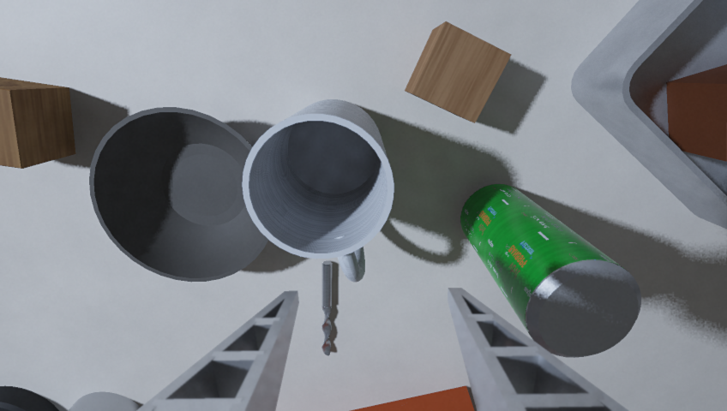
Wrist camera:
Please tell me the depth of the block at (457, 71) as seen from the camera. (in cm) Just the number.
22.5
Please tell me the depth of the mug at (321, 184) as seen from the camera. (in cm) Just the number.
28.8
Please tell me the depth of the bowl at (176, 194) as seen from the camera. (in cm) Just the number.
29.0
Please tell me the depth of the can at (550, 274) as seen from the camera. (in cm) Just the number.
17.2
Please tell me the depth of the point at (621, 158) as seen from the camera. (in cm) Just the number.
28.6
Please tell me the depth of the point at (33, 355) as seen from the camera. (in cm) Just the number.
34.3
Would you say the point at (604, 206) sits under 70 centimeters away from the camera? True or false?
true
